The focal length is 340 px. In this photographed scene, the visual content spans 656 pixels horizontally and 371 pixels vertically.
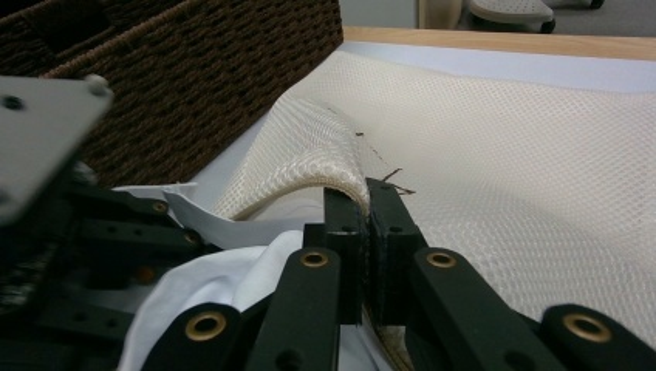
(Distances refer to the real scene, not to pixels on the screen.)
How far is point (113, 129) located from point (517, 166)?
0.928 ft

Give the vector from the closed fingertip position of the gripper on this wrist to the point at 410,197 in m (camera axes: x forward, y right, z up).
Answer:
(0.115, 0.048, -0.002)

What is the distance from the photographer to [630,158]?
217mm

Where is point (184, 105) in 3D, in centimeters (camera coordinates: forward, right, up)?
(27.1, -11.5, 6.4)

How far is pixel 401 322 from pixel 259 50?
29.5 cm

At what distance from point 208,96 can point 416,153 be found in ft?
0.592

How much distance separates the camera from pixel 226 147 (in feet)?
1.040

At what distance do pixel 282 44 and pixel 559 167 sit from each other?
26.5 centimetres

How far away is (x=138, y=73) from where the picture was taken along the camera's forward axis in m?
0.236

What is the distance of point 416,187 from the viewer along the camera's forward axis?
0.237 metres

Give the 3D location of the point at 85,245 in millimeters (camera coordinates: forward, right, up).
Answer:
(130, -94, -23)

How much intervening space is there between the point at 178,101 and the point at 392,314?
0.816ft

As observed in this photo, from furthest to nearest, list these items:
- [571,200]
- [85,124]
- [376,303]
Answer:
[571,200] > [85,124] > [376,303]

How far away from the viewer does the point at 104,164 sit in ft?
0.771

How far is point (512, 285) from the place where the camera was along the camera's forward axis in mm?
159

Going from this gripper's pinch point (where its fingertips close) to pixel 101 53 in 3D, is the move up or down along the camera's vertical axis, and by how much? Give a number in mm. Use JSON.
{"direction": "up", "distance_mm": 91}

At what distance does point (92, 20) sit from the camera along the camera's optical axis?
0.413 m

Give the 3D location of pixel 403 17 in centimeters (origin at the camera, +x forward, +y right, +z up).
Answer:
(132.1, 29.9, 66.2)

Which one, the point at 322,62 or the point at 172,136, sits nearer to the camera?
the point at 172,136

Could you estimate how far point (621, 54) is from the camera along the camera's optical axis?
32.5cm

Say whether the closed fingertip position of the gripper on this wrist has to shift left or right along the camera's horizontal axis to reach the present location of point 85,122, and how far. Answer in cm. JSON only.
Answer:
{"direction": "left", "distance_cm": 8.6}

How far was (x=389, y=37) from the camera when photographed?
429 mm

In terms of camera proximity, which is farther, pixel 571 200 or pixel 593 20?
pixel 593 20

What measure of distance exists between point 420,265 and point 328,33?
1.260 ft

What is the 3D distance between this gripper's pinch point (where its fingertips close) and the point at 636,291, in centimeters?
15.0

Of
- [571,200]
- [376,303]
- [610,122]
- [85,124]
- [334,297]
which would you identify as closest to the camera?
[334,297]

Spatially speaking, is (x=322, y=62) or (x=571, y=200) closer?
(x=571, y=200)
